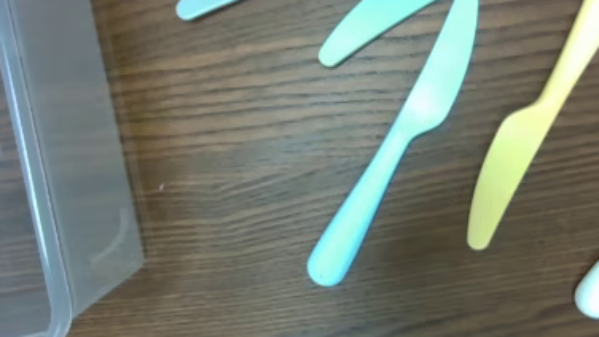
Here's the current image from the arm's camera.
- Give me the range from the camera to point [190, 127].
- Looks like 294mm.
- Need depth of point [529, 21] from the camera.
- Roughly 262mm.
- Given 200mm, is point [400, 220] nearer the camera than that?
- no
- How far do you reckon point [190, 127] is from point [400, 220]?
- Around 128mm, point to point.
